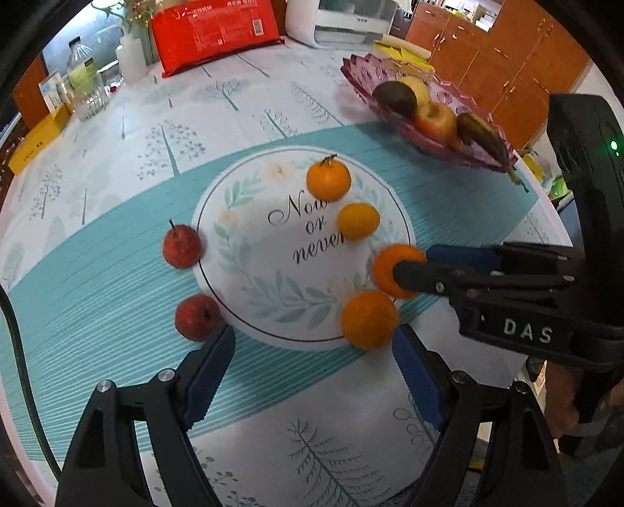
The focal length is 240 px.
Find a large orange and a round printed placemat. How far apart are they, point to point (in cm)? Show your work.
Large orange: at (369, 319), depth ≈ 14.5 cm
Round printed placemat: at (280, 270), depth ≈ 18.5 cm
Difference in the image plane ≈ 6.7 cm
Depth difference = 18.5 - 14.5 = 4.0 cm
Total distance = sqrt(difference in the image plane^2 + depth difference^2) = sqrt(6.7^2 + 4.0^2) = 7.8 cm
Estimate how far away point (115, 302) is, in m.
0.153
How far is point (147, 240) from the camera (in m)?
0.178
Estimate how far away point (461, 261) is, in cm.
14.6
